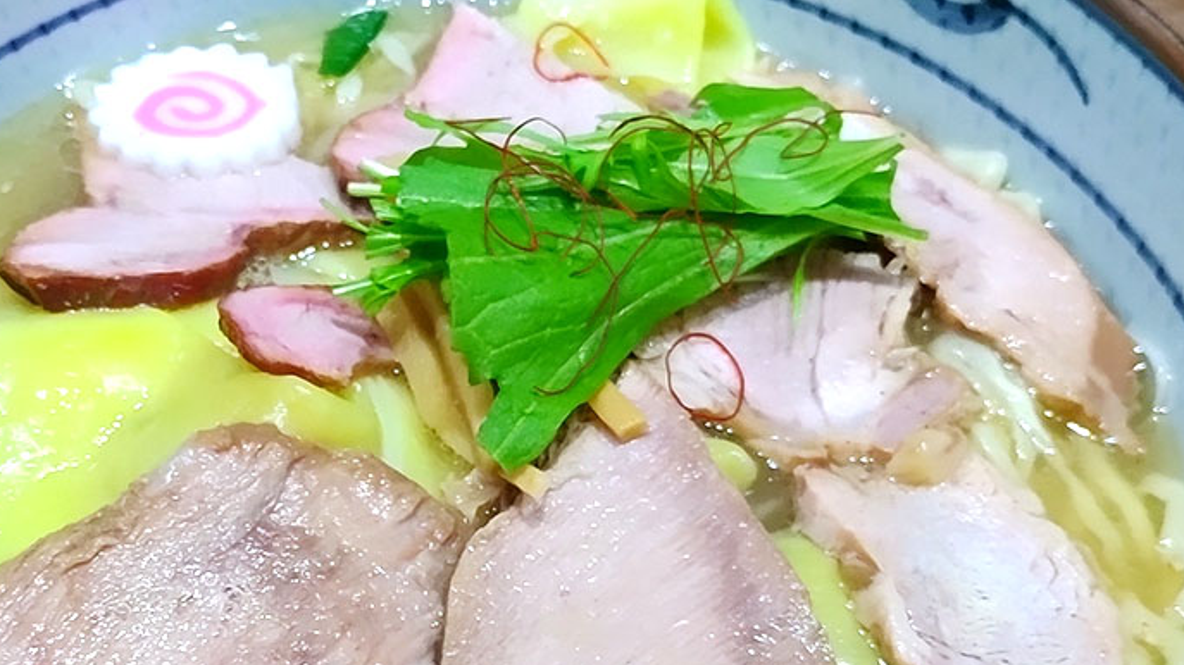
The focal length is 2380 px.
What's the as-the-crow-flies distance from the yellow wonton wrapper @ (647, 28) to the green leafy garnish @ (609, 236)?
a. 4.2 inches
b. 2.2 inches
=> b. 2.2 inches
